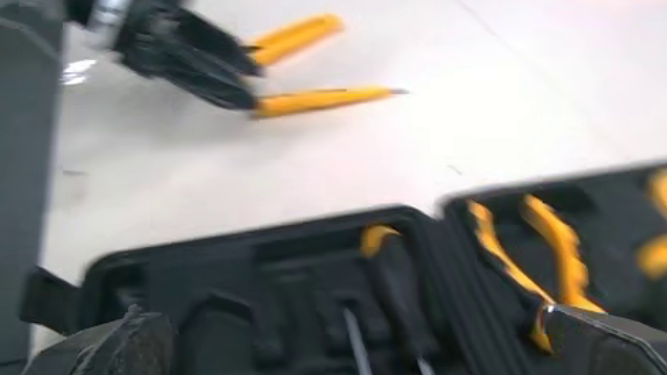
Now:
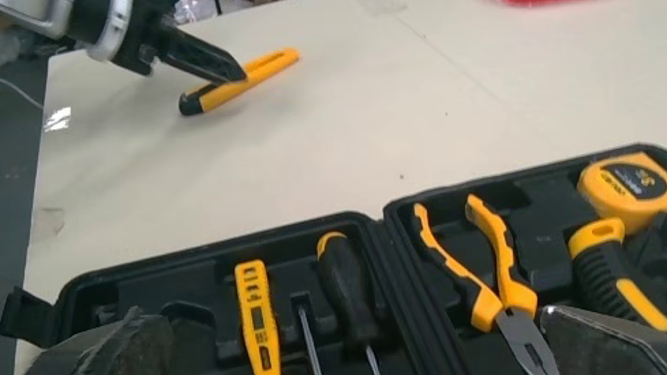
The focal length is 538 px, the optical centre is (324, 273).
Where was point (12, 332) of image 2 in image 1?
[31, 315]
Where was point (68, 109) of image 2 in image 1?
[88, 63]
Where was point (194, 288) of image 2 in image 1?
[231, 277]
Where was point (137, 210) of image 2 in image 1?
[164, 182]
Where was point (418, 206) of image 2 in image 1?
[475, 204]
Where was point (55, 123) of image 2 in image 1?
[72, 77]
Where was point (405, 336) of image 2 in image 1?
[466, 351]
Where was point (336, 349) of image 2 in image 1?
[388, 360]
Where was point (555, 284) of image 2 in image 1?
[632, 306]
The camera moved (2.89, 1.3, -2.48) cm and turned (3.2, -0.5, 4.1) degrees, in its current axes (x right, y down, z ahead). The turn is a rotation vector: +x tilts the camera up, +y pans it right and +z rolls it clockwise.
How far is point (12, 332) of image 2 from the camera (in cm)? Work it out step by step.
In image 1: (31, 315)
Lens distortion: small
Without the rotation = (31, 315) rotated by (-3.2, 0.5, -4.1) degrees = (40, 366)
Shift in y = 366 - 332 = 34 px
Pixels from centre = 366 - 273 = 93 px
Depth = (focal length × move down - pixels from centre × move ahead) / shift = (538 × 1.3 - 93 × (-2.48)) / 34 = (699.4 - (-230.64)) / 34 = 930.04 / 34 = 27.4 cm
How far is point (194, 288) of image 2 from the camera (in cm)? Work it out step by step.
In image 1: (231, 277)
Lens distortion: small
Without the rotation = (231, 277) rotated by (-3.2, 0.5, -4.1) degrees = (237, 314)
Shift in x = 237 - 194 = 43 px
Pixels from centre = 237 - 324 = -87 px
Depth = (focal length × move right - pixels from centre × move ahead) / shift = (538 × 2.89 - (-87) × (-2.48)) / 43 = (1554.82 - 215.76) / 43 = 1339.06 / 43 = 31.1 cm
